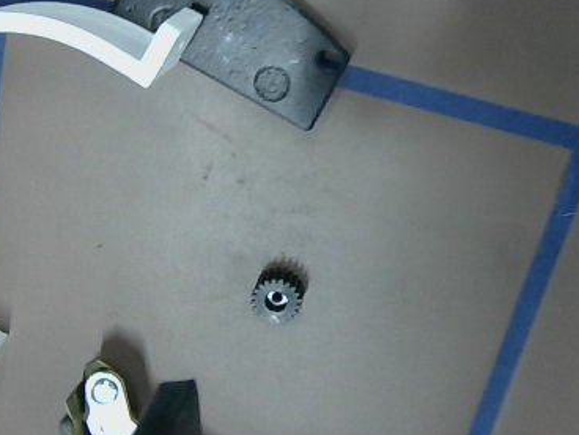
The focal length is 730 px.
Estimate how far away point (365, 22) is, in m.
0.286
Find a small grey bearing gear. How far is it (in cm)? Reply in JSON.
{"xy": [279, 293], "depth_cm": 31.5}
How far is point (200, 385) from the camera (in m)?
0.334
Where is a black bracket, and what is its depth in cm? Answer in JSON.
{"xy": [257, 41], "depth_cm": 28.0}
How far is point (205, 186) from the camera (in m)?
0.307
